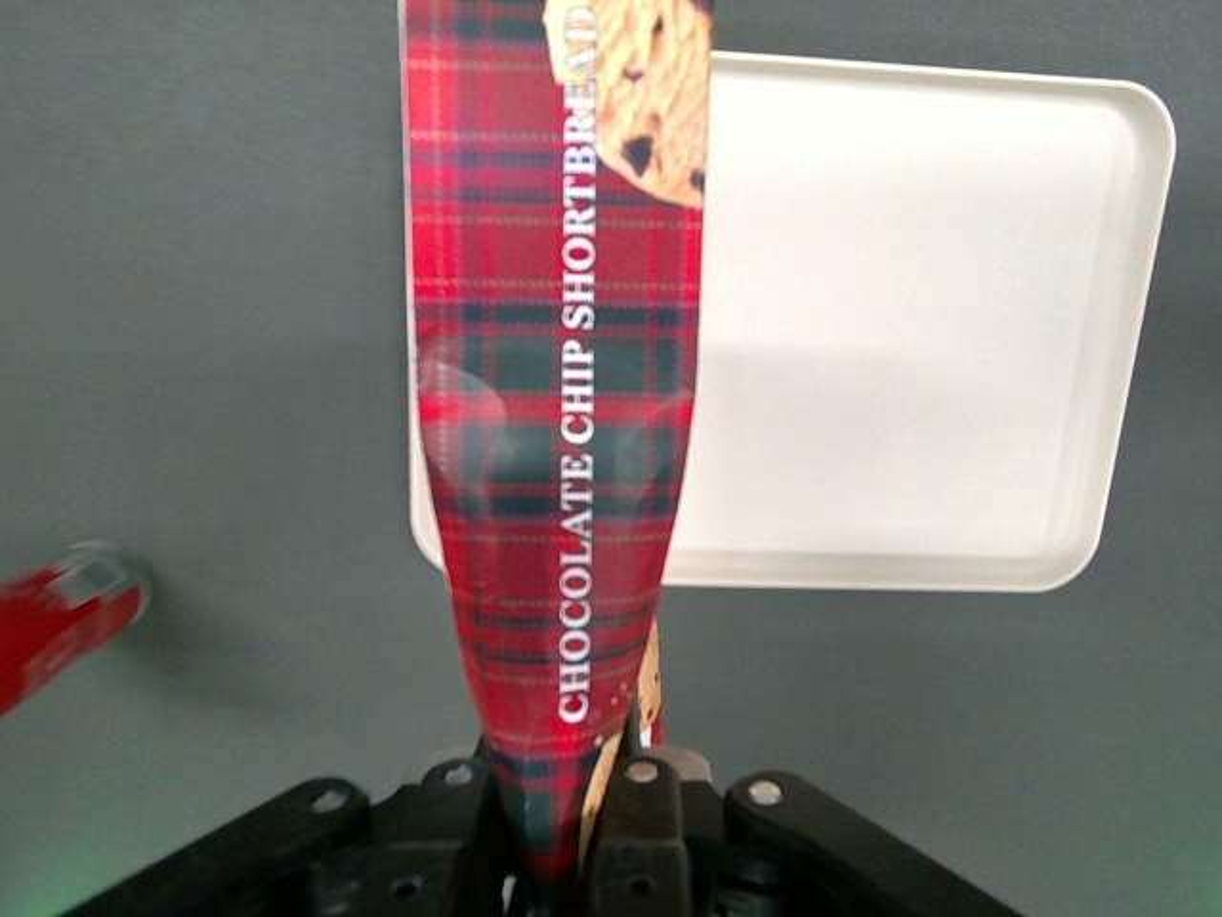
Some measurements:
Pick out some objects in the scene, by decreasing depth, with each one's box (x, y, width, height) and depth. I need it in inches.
1. white plastic tray: [666, 52, 508, 538]; 15.6 in
2. red bottle: [0, 541, 151, 175]; 13.2 in

